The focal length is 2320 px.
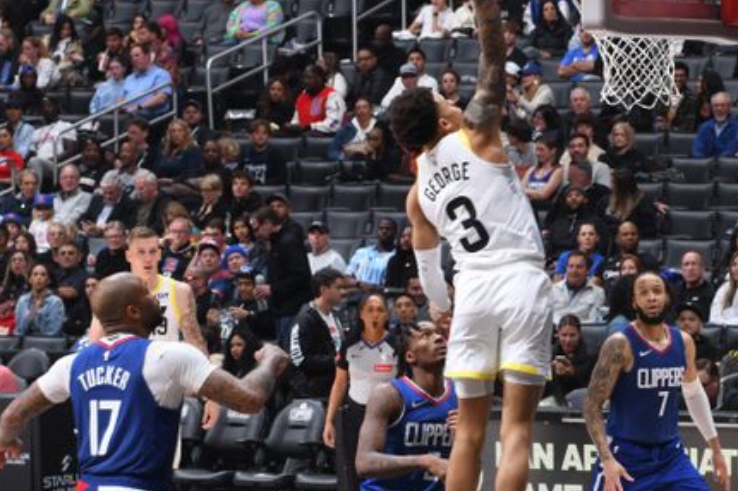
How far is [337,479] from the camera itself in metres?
16.2

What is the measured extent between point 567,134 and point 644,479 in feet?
28.6

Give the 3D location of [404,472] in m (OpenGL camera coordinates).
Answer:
(0.14, -0.88, -8.99)

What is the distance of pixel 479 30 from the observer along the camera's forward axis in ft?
27.6

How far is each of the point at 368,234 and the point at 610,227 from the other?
258cm

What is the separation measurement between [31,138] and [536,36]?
5.40 metres

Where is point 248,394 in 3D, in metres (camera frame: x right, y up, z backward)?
(-0.42, -0.52, -8.07)

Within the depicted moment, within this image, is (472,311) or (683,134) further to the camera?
(683,134)

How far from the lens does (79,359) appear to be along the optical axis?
8.37 m

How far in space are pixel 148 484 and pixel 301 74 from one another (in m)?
15.0

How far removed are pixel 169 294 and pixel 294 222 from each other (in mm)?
6341

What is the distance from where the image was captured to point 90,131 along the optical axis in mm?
23455

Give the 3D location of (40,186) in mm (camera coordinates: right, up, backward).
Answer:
(-3206, 576, -22761)

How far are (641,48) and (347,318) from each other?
4.23 metres

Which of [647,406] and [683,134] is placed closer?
[647,406]

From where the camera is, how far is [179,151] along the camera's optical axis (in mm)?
21879

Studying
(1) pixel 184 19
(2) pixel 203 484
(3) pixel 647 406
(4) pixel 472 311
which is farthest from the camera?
(1) pixel 184 19

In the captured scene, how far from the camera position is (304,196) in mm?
21136

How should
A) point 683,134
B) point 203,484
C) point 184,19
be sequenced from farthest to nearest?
point 184,19 → point 683,134 → point 203,484

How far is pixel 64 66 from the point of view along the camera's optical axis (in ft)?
81.7

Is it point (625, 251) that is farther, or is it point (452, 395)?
point (625, 251)

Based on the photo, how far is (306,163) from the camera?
21679 millimetres

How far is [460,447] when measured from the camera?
27.4 ft
